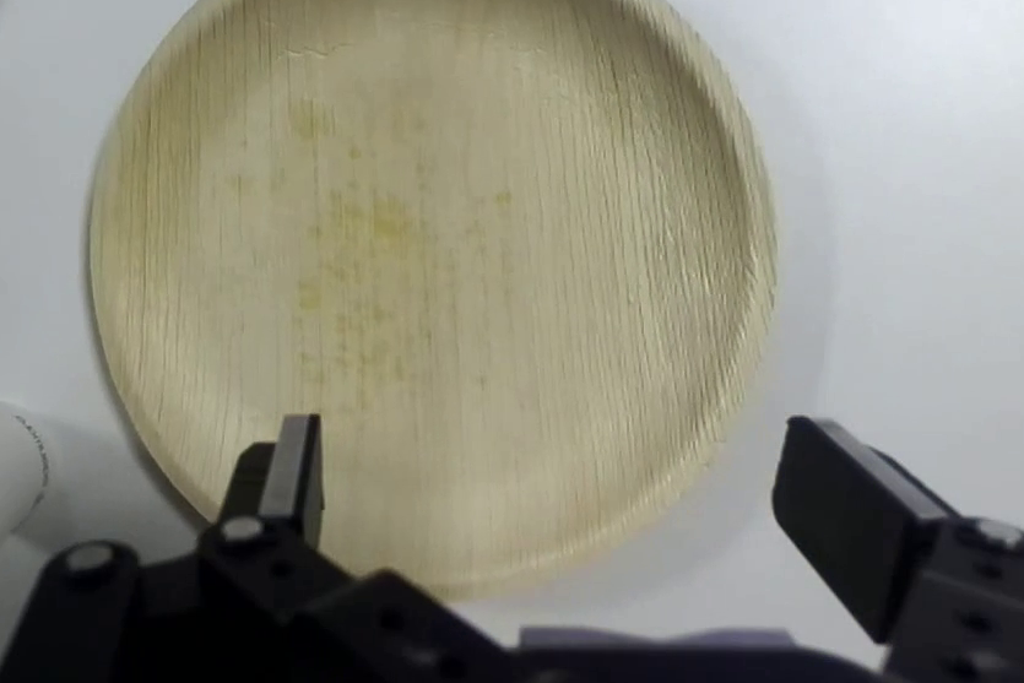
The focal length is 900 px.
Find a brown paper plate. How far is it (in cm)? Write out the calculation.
Position in the image: (433, 234)
Edge pixels: (114, 125), (753, 367)
Span in pixels = sqrt((753 - 114)^2 + (367 - 125)^2) = 683 px
Real span ≈ 25.2 cm
Depth = focal length * real span / span in pixels = 900 * 25.2 / 683 = 33.2 cm
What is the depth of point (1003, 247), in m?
0.317
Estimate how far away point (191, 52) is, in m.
0.331
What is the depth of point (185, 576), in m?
0.117
